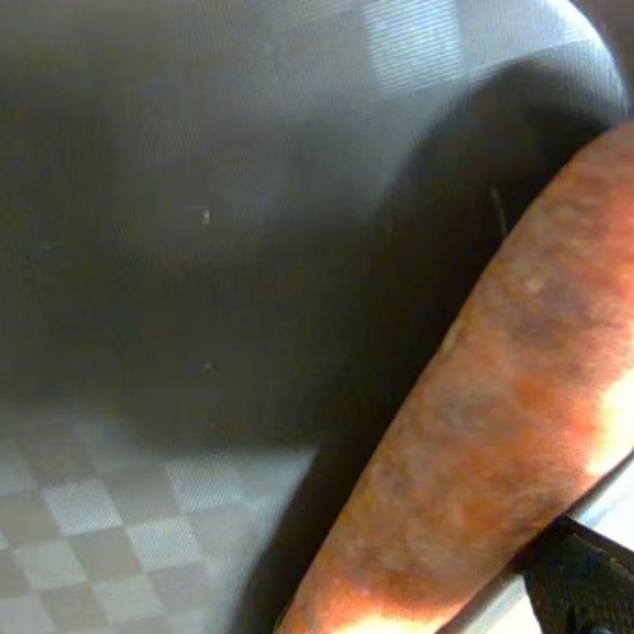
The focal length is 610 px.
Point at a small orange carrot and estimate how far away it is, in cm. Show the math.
Location: (532, 412)
Edge pixels: (438, 352), (602, 478)
Size in the image = sqrt((602 - 438)^2 + (478 - 352)^2) = 207 px
Physical size: about 2.8 cm
Depth = focal length * physical size / size in the image = 610 * 2.8 / 207 = 8.3 cm
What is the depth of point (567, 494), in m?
0.084
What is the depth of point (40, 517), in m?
0.119
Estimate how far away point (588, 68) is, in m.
0.081
